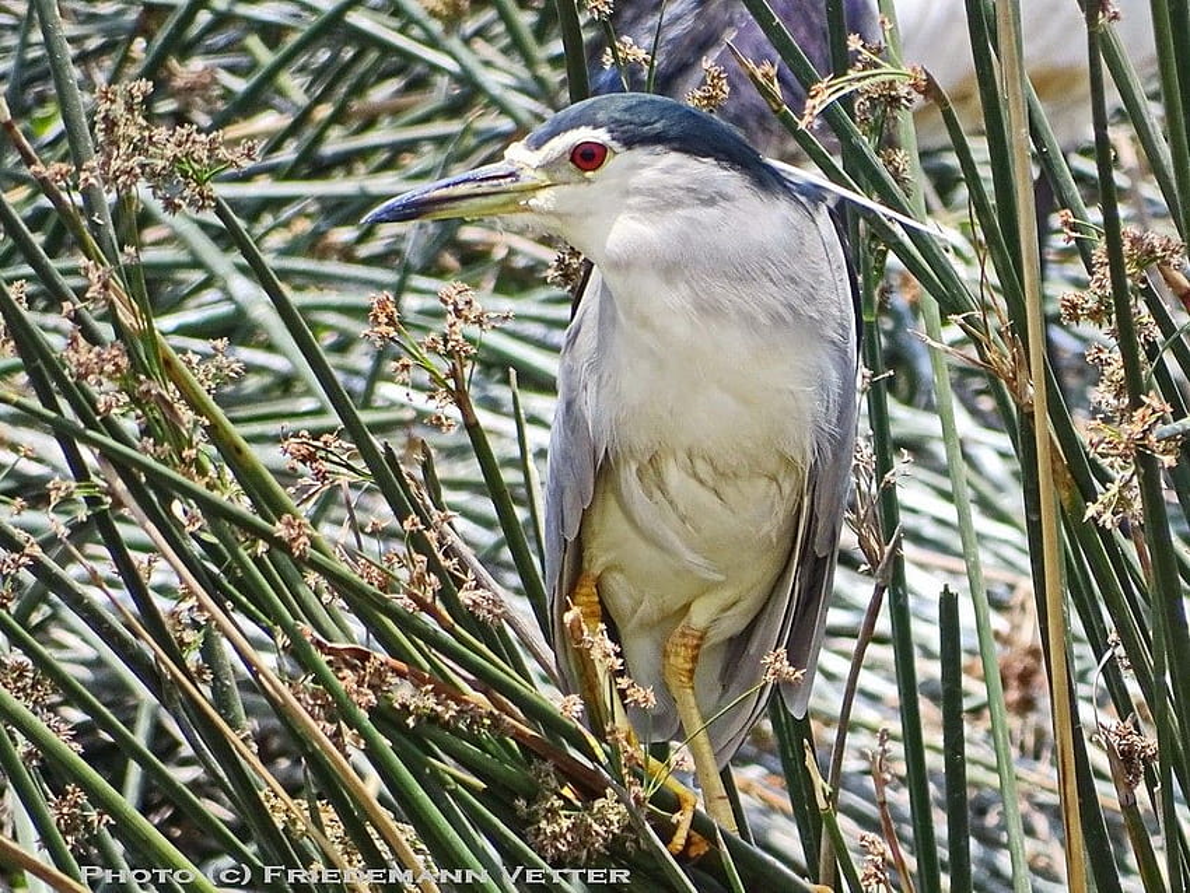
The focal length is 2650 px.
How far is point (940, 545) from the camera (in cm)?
152.5
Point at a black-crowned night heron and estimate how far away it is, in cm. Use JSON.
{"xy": [686, 408], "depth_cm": 112.8}
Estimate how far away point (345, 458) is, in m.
0.894
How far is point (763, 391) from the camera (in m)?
1.129
